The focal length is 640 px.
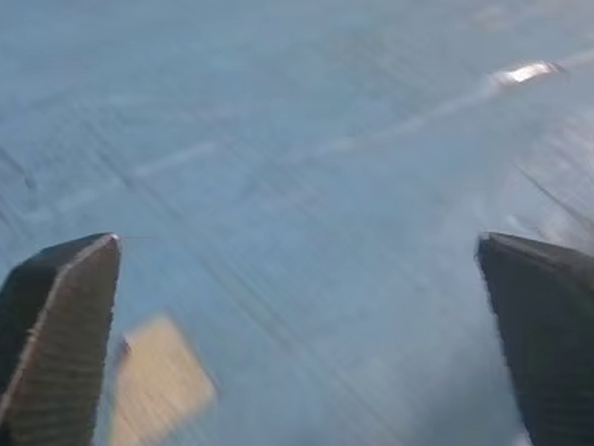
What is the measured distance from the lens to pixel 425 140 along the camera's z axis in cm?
24.4

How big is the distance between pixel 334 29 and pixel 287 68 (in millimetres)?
44

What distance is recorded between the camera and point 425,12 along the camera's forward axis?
0.321 meters

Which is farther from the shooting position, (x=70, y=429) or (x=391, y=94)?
(x=391, y=94)

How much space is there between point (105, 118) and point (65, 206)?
0.047m

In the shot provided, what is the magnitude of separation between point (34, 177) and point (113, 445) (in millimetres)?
95

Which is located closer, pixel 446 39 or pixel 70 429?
pixel 70 429

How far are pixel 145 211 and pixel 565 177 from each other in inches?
6.03

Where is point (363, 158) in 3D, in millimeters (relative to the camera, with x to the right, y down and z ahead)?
(23, -23, 230)

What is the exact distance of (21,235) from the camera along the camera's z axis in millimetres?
180

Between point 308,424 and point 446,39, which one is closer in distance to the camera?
point 308,424

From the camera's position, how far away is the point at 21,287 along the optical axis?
7.5 cm

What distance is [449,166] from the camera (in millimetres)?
235

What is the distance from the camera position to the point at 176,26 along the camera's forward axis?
27.5 centimetres

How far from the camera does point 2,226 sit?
0.181 m

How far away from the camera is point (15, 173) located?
0.197 metres

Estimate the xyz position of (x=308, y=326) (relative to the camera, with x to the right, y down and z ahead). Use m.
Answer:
(0.003, 0.028, 0.174)
